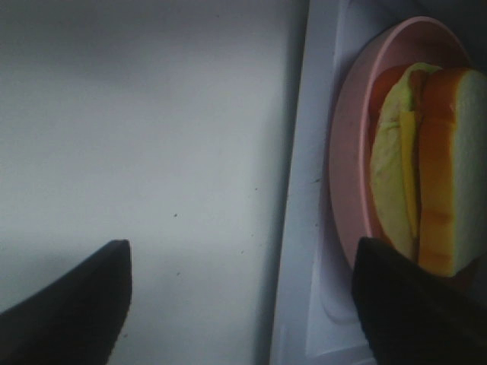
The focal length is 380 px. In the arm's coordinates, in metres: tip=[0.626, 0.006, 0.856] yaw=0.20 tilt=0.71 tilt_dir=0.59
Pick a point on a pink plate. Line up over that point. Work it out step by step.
Pink plate: pixel (421, 39)
Going straight down, the gripper lands at: (114, 207)
Error right in the image ≈ 0.216 m
Error up in the image ≈ 0.109 m
Image right, in the arm's axes = (cos(yaw), sin(yaw)) = (cos(0.20), sin(0.20)) = (0.980, 0.199)
Image up, in the arm's axes = (-sin(yaw), cos(yaw)) = (-0.199, 0.980)
Move = error right * image right + error up * image up = 0.216 * (0.980, 0.199) + 0.109 * (-0.199, 0.980) = (0.190, 0.150) m
Target = tip + move = (0.626, 0.006) + (0.190, 0.150) = (0.816, 0.156) m
Length of the move = sqrt(0.190^2 + 0.150^2) = 0.242 m
Lined up before moving (within 0.02 m)? 0.242 >= 0.02, so no
